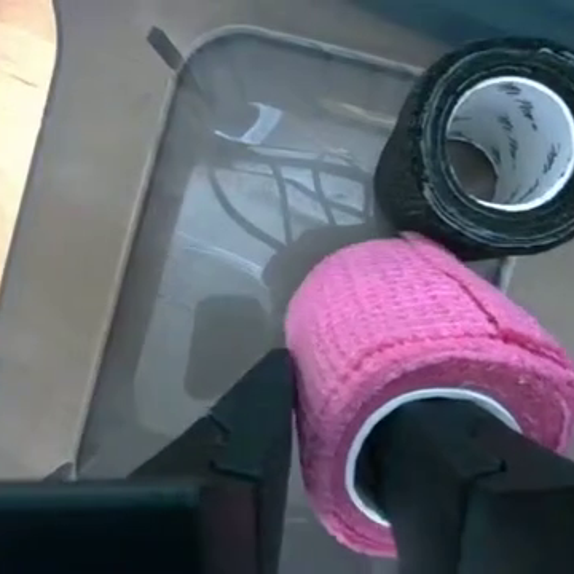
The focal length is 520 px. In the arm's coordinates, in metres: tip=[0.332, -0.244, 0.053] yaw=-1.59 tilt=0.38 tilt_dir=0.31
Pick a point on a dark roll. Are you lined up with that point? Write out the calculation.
Dark roll: pixel (511, 144)
Spot straight below the gripper: (333, 372)
Error right in the image ≈ 0.045 m
Error up in the image ≈ 0.055 m
Image right, in the arm's axes = (cos(yaw), sin(yaw)) = (cos(-1.59), sin(-1.59)) = (-0.019, -1.000)
Image up, in the arm's axes = (-sin(yaw), cos(yaw)) = (1.000, -0.019)
Move = error right × image right + error up × image up = 0.045 × (-0.019, -1.000) + 0.055 × (1.000, -0.019) = (0.054, -0.046) m
Goal = tip + move = (0.332, -0.244) + (0.054, -0.046) = (0.386, -0.290) m
Length of the move = √(0.054² + (-0.046)²) = 0.071 m
Lined up (within 0.02 m)? 0.071 ≥ 0.02, so no
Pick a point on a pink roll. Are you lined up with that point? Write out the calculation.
Pink roll: pixel (428, 375)
Spot straight below the gripper: (333, 372)
Error right in the image ≈ 0.015 m
Error up in the image ≈ 0.004 m
Image right, in the arm's axes = (cos(yaw), sin(yaw)) = (cos(-1.59), sin(-1.59)) = (-0.019, -1.000)
Image up, in the arm's axes = (-sin(yaw), cos(yaw)) = (1.000, -0.019)
Move = error right × image right + error up × image up = 0.015 × (-0.019, -1.000) + 0.004 × (1.000, -0.019) = (0.004, -0.015) m
Goal = tip + move = (0.332, -0.244) + (0.004, -0.015) = (0.336, -0.259) m
Length of the move = √(0.004² + (-0.015)²) = 0.016 m
Lined up (within 0.02 m)? 0.016 < 0.02, so yes
